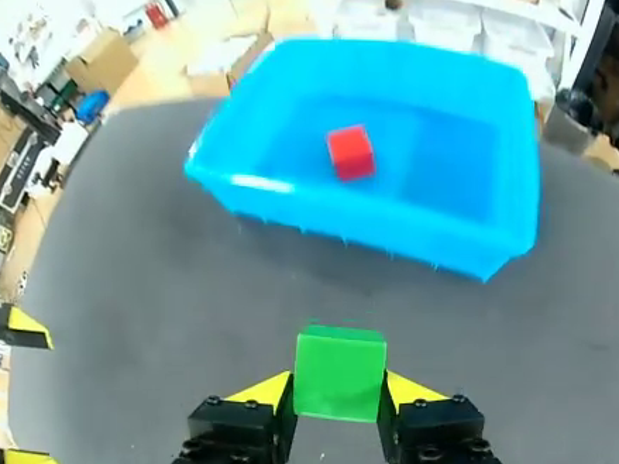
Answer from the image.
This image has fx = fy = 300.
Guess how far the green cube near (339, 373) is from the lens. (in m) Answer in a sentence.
As far as I can tell, the green cube near (339, 373) is 0.100 m from the camera.
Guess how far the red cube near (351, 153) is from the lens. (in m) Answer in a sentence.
As far as I can tell, the red cube near (351, 153) is 0.205 m from the camera.
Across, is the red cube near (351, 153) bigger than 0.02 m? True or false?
True.
